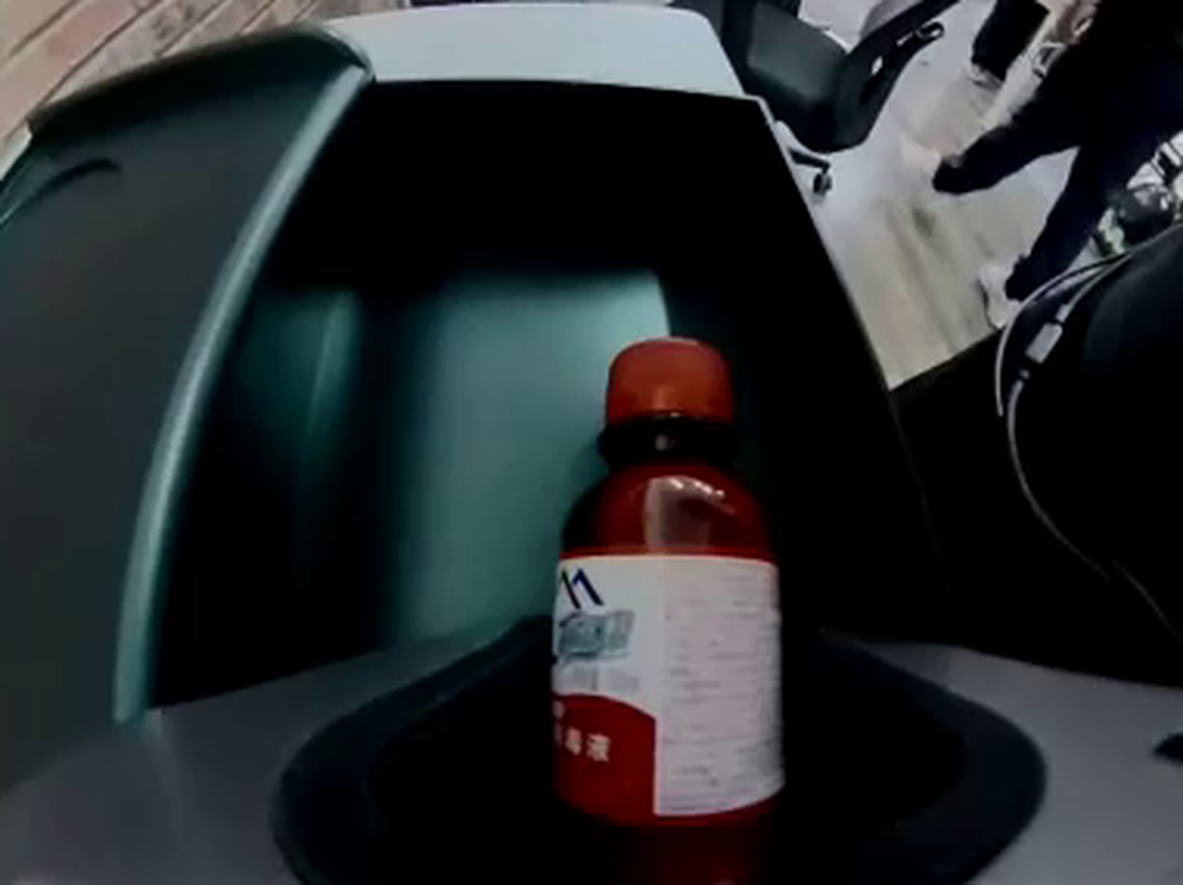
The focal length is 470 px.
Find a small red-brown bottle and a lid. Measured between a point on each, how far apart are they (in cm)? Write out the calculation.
Small red-brown bottle: at (669, 619), depth: about 6.8 cm
Lid: at (662, 377), depth: about 9.1 cm
Difference in the image plane: about 3.8 cm
Depth difference = 9.1 - 6.8 = 2.3 cm
Total distance = sqrt(difference in the image plane^2 + depth difference^2) = sqrt(3.8^2 + 2.3^2) = 4.4 cm
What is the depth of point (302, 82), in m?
0.092
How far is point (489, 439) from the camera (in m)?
0.136
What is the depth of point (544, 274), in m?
0.162
